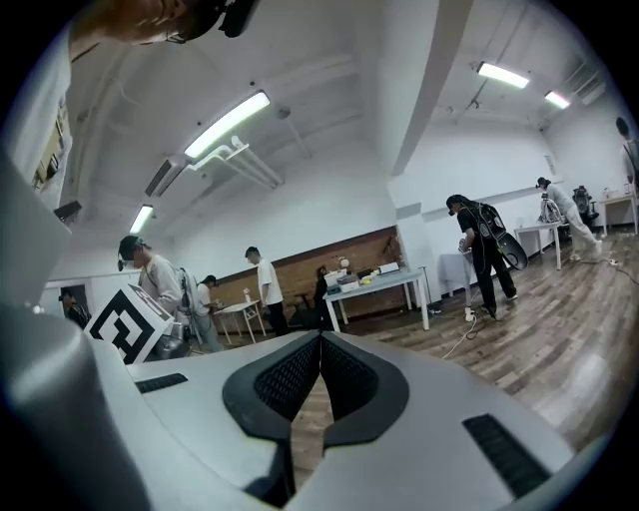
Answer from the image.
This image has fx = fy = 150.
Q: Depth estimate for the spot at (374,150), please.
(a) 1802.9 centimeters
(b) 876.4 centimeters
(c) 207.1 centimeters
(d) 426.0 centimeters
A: c
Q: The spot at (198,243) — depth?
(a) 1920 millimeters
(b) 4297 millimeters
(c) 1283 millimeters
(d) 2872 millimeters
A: d
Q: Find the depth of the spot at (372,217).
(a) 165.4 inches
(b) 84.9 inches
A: b
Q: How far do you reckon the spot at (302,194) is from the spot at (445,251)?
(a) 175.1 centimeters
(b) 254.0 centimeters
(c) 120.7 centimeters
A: b
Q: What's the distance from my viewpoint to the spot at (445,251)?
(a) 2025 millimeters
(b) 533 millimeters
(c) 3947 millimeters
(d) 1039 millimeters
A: a
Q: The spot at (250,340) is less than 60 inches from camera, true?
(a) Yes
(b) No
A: b
